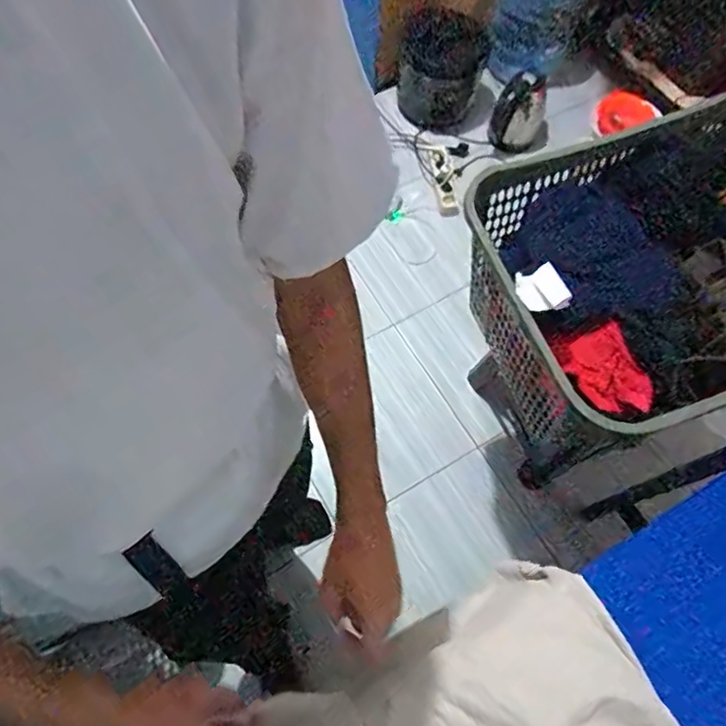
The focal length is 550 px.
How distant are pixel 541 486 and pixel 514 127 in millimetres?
1104

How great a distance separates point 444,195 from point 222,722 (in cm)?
149.3

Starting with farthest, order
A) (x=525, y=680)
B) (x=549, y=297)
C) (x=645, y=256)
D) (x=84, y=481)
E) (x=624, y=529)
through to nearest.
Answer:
1. (x=624, y=529)
2. (x=645, y=256)
3. (x=549, y=297)
4. (x=525, y=680)
5. (x=84, y=481)

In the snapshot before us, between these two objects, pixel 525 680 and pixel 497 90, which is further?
pixel 497 90

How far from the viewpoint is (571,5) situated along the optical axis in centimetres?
170.5

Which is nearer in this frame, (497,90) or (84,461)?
(84,461)

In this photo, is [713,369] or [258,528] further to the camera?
[713,369]

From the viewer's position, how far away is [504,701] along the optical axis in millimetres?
481

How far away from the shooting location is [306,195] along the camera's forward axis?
351mm

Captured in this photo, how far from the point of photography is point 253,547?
1.737 ft

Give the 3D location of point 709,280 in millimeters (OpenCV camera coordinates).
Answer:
(492, -117, 788)

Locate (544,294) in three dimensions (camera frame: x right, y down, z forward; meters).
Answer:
(0.238, -0.090, 0.727)

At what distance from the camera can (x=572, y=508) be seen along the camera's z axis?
1.25m

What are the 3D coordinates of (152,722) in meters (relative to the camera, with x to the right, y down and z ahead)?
(-0.170, 0.290, 0.447)

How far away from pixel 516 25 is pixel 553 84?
24.1 centimetres

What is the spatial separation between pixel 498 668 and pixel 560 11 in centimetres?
190.8

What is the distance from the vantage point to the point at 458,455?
4.622ft

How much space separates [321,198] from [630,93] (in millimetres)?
1614

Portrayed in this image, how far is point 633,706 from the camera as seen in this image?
0.47 m

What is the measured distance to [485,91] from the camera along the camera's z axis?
5.774 feet

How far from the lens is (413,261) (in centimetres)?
158.2

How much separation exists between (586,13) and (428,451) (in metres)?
1.42

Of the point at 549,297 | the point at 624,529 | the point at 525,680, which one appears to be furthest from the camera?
the point at 624,529
